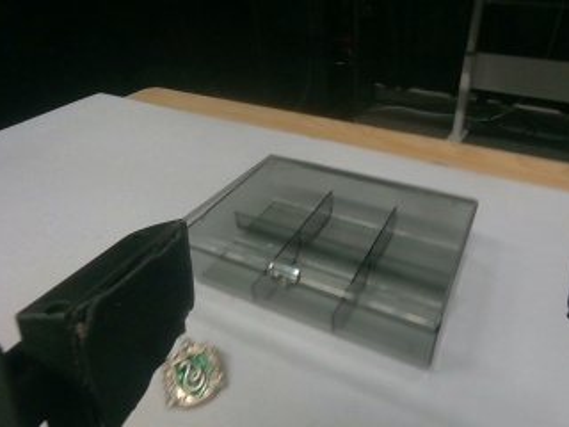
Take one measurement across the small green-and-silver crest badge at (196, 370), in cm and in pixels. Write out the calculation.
Real span ≈ 3.6 cm
Edge pixels: (161, 378), (221, 366)
Span in the image = sqrt((221 - 161)^2 + (378 - 366)^2) = 61 px
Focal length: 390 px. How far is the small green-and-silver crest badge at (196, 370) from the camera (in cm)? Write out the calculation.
Distance = focal length * real span / span in the image = 390 * 3.6 / 61 = 23.0 cm
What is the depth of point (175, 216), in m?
0.35
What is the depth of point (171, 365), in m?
0.23
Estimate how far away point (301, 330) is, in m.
0.26
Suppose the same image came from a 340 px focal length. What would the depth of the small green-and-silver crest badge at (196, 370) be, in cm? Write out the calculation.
Distance = focal length * real span / span in the image = 340 * 3.6 / 61 = 20.1 cm
